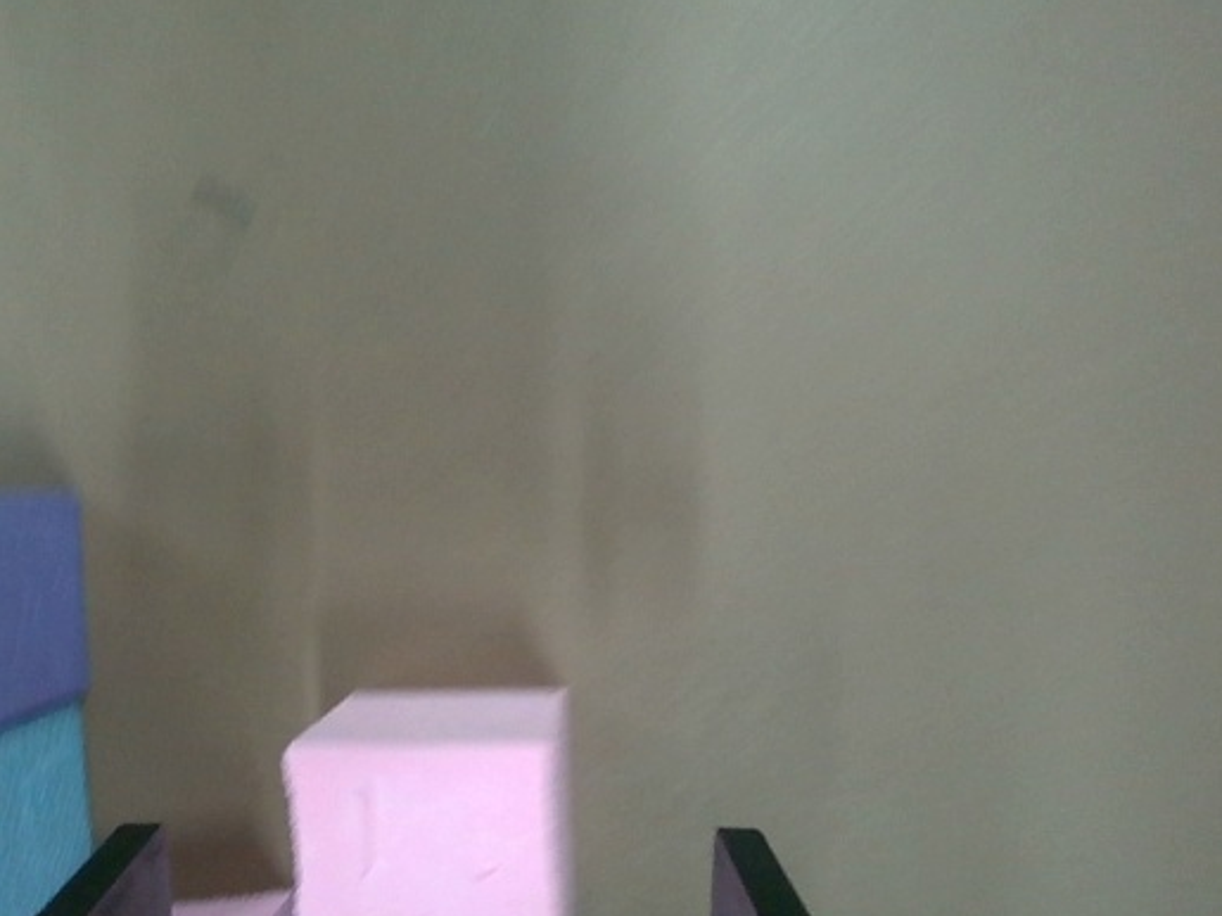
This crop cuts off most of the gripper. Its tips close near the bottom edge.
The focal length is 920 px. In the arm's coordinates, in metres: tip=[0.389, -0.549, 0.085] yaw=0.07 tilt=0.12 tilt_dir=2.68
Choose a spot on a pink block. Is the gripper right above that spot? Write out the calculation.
Pink block: at (430, 819)
Where the gripper would land: (469, 813)
Gap right in the picture ≈ -0.008 m
Gap up in the picture ≈ -0.002 m
Picture right, in the arm's axes = (cos(yaw), sin(yaw)) = (cos(0.07), sin(0.07)) = (0.998, 0.070)
Picture up, in the arm's axes = (-sin(yaw), cos(yaw)) = (-0.070, 0.998)
Move = gap right × picture right + gap up × picture up = -0.008 × (0.998, 0.070) + (-0.002) × (-0.070, 0.998) = (-0.008, -0.003) m
New position = tip + move = (0.389, -0.549) + (-0.008, -0.003) = (0.381, -0.552) m
Distance to move = √((-0.008)² + (-0.003)²) = 0.009 m
Lined up (within 0.02 m)? 0.009 < 0.02, so yes
